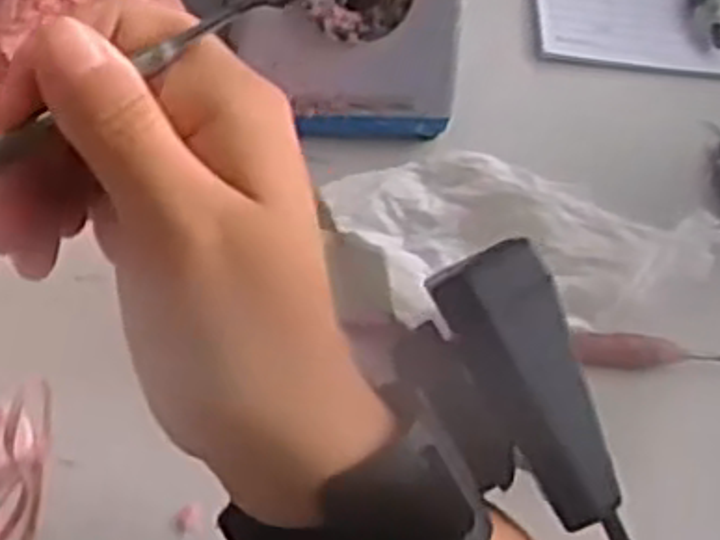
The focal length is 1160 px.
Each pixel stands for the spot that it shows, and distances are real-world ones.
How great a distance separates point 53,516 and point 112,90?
165 millimetres

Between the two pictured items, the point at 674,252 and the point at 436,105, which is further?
the point at 436,105

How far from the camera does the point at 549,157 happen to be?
1.495 feet

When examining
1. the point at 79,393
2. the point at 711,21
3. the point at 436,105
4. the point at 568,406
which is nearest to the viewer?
the point at 568,406

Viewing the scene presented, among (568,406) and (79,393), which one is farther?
(79,393)

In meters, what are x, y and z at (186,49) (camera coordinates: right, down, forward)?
(-0.039, -0.049, 0.254)

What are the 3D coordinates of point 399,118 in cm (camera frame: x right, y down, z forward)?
(1.4, -5.7, 43.7)

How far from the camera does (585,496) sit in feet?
0.95

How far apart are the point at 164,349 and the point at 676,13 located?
0.33 m

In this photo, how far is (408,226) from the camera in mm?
426

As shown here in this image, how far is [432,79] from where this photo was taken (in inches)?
16.83

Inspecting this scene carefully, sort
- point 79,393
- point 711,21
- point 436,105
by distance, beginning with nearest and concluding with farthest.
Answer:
point 79,393, point 436,105, point 711,21

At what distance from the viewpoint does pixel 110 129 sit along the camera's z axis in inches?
9.33

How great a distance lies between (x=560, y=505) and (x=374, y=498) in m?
0.05

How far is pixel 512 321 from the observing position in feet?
0.96

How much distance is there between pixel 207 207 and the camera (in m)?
0.24

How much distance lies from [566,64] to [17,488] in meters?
0.28

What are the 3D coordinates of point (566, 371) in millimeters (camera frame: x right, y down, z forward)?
(49, 24, 289)

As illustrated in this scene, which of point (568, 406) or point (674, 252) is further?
point (674, 252)

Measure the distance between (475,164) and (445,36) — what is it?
0.05 m

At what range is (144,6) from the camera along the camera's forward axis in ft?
0.84

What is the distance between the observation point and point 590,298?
15.03 inches

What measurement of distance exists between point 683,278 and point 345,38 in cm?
13.8
